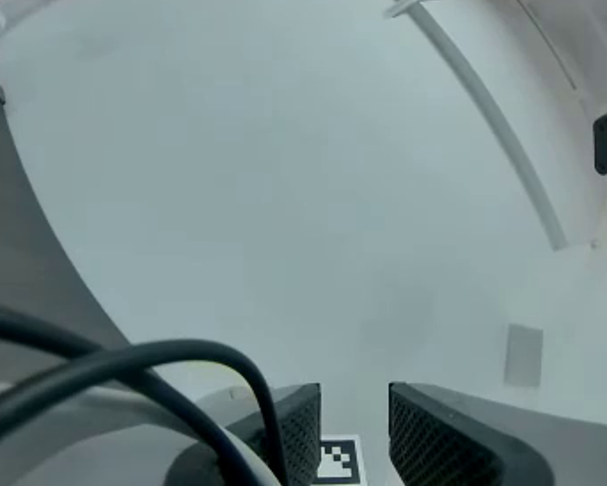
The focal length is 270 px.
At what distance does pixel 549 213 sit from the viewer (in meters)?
0.84

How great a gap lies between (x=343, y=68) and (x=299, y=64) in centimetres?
14.0

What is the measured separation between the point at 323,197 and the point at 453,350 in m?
0.61

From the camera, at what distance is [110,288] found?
0.56 meters

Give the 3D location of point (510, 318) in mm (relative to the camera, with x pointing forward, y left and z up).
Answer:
(776, -745, -278)

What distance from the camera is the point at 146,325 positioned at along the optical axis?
57.0 centimetres

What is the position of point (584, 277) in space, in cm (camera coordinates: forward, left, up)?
(70.1, -109.4, -13.0)

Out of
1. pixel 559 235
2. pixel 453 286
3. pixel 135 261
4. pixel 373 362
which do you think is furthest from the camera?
pixel 559 235

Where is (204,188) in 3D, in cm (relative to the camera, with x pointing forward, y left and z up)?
(63.5, 23.6, 12.8)

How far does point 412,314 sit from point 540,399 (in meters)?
0.57

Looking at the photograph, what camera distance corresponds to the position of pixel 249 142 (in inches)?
26.36

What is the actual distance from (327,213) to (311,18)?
0.68 metres

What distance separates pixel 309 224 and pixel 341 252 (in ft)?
0.36

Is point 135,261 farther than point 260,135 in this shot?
No

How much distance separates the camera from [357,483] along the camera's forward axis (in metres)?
0.21

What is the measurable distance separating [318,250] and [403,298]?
277 mm

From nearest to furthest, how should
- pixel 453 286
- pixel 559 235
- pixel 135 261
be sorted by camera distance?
pixel 135 261, pixel 453 286, pixel 559 235

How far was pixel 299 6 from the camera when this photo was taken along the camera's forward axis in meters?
0.75

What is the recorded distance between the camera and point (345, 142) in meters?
0.72

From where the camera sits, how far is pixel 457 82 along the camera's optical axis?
0.86 meters

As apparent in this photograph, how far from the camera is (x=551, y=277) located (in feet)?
2.54

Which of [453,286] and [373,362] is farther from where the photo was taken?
[453,286]

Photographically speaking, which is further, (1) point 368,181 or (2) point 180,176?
(1) point 368,181
